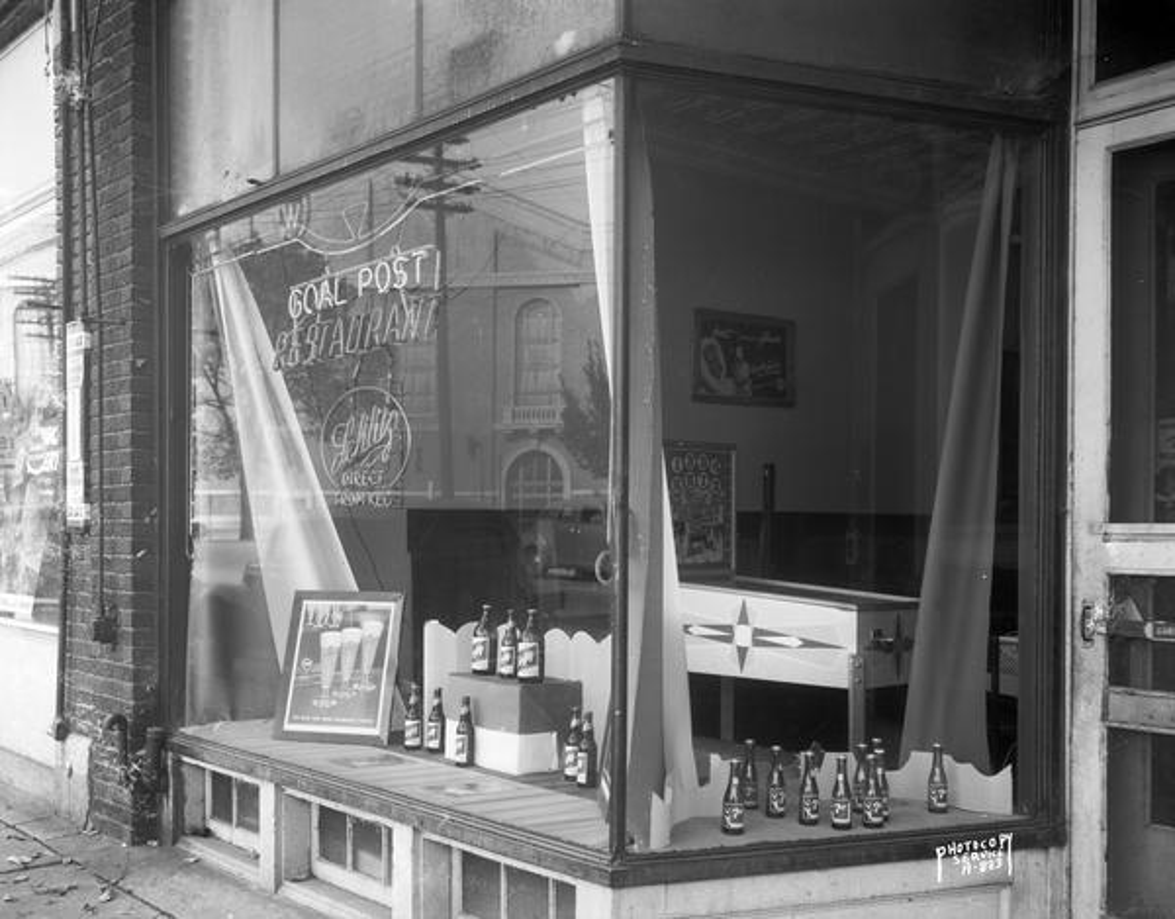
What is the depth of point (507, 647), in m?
5.168
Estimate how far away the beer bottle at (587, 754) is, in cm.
468.9
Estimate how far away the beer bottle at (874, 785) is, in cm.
423.4
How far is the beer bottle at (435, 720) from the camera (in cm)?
527.7
